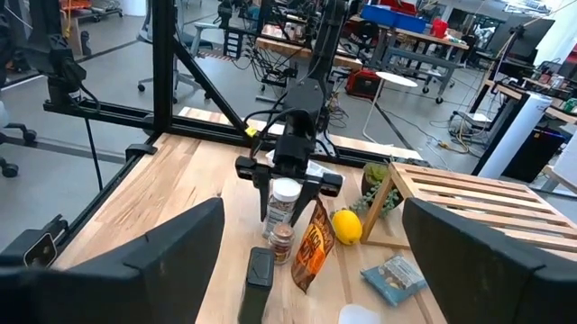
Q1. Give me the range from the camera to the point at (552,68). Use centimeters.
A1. 305.8 centimeters

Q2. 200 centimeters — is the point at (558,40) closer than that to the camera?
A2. no

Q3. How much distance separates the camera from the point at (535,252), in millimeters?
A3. 64 millimeters

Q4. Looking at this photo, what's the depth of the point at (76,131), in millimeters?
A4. 2009 millimeters

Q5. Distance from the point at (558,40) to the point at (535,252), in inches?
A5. 193.4 inches

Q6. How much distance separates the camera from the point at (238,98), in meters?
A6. 3.010 meters

